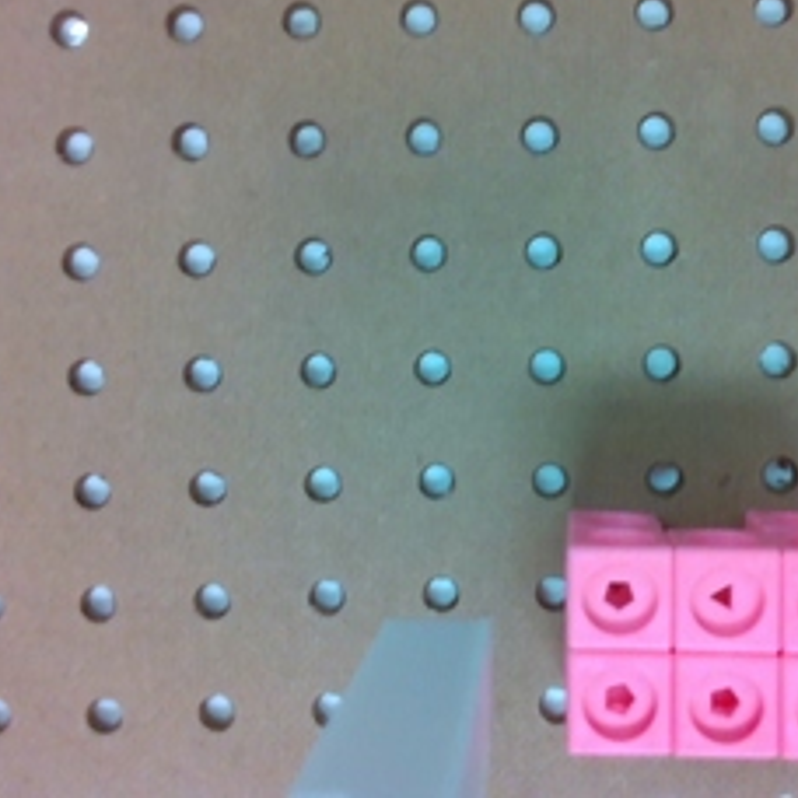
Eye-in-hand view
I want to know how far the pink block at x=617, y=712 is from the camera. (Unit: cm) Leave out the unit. 19.7
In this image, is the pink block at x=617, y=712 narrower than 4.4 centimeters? Yes
